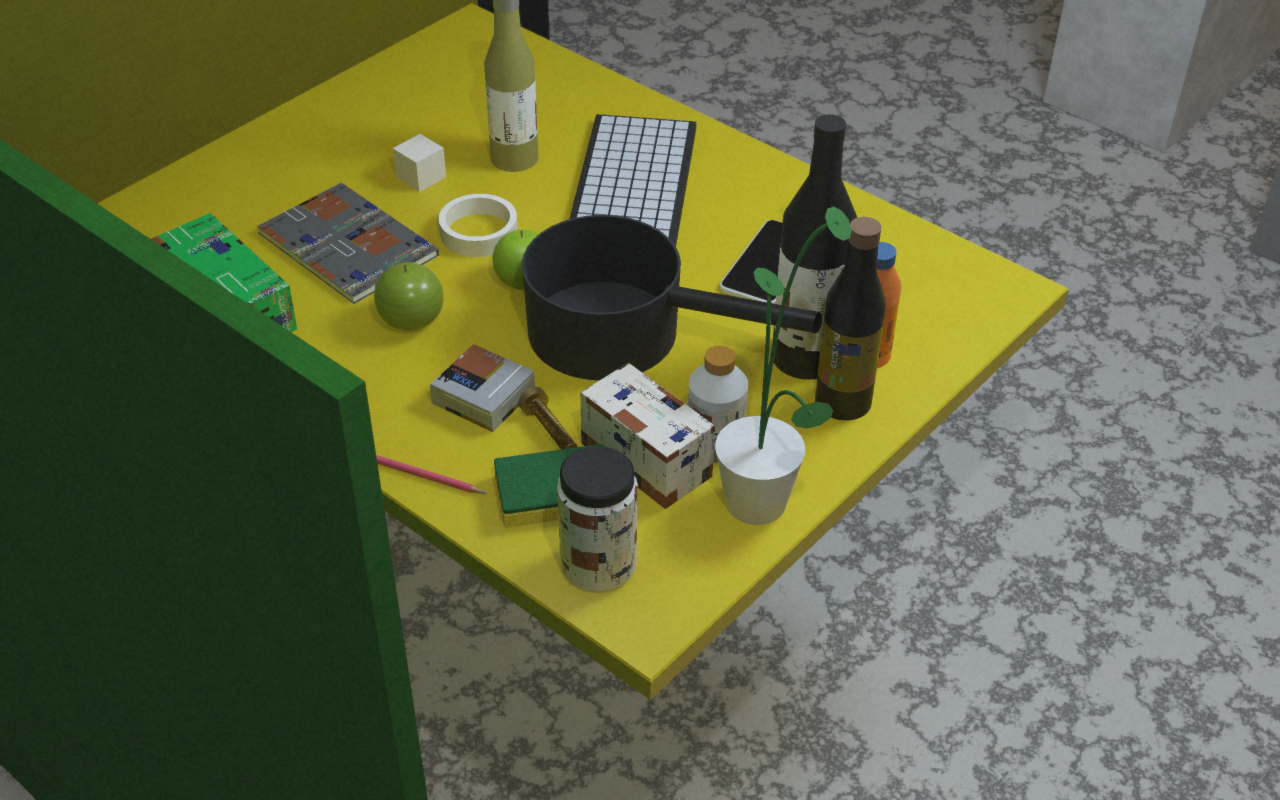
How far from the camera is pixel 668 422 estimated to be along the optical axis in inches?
62.10

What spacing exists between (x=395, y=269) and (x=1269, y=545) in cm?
148.0

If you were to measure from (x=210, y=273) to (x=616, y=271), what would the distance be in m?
0.447

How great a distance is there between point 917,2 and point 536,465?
2403mm

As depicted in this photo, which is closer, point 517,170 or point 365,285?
point 365,285

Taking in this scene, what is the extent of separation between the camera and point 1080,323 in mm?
2863

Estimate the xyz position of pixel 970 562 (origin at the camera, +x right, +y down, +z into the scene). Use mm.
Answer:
(503, 247, 2456)

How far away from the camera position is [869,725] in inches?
88.13

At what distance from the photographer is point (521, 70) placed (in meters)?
1.912

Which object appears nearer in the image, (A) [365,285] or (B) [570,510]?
(B) [570,510]

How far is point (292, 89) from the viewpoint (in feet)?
6.930

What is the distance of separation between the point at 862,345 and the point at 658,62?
1991 mm

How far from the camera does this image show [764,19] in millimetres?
3614

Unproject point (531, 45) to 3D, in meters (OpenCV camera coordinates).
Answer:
(-0.149, -0.487, 2.221)

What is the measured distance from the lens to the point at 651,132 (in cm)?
203.9

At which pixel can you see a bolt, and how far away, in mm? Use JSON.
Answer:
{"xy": [539, 408], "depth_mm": 1666}

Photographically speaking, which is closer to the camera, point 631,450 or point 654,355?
point 631,450

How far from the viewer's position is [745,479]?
152.2 cm

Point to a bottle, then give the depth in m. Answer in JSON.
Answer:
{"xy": [853, 327], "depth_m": 1.599}
